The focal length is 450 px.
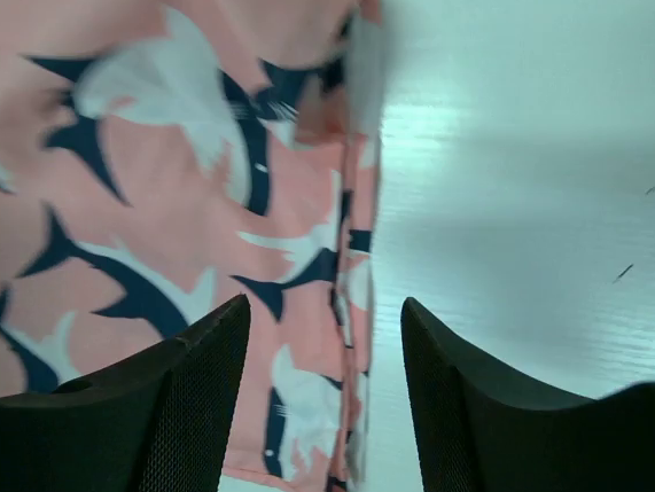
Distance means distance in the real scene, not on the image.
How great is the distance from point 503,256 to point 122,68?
0.190 meters

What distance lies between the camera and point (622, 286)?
7.12 inches

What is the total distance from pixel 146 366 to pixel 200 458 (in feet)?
0.089

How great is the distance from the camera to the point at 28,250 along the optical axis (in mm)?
286

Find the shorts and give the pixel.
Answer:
(138, 172)

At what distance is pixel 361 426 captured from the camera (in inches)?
10.09

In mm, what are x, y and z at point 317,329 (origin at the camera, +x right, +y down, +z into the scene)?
(-5, 44, 235)

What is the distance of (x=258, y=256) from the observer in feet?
0.788

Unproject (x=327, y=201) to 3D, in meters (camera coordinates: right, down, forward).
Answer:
(0.000, -0.021, 0.211)

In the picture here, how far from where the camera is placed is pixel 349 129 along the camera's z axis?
204mm

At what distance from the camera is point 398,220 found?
8.32 inches

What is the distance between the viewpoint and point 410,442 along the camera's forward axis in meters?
0.247

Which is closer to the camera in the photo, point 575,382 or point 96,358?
point 575,382

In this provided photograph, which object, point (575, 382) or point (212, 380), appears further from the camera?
point (575, 382)

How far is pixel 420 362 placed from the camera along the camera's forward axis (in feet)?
0.365

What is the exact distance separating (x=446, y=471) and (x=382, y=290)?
0.143 meters

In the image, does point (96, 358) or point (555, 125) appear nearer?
point (555, 125)

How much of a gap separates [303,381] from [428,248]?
10.8 cm
